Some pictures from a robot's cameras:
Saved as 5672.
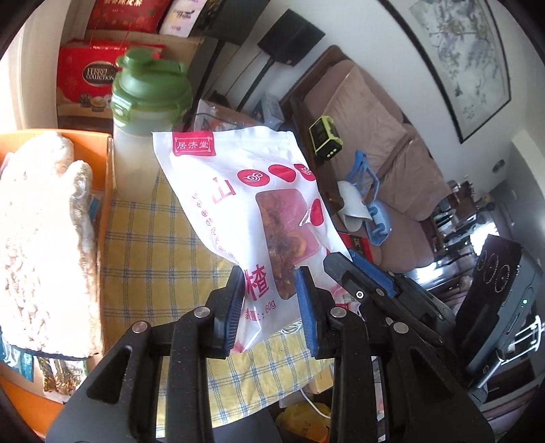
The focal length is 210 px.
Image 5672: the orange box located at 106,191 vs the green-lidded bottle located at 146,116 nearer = green-lidded bottle
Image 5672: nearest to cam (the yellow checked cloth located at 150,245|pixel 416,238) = yellow checked cloth located at 150,245
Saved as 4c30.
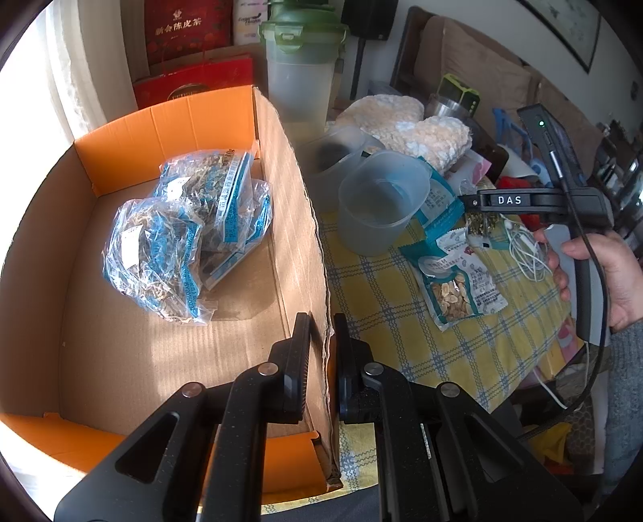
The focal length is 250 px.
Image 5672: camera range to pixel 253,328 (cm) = 12.1
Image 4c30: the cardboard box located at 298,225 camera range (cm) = 12.5
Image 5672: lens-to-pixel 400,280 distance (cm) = 16.4
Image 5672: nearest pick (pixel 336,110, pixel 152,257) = pixel 152,257
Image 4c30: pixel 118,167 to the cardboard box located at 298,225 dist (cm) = 26.0
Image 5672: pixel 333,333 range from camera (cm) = 7.3
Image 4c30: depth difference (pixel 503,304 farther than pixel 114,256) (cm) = 4.3
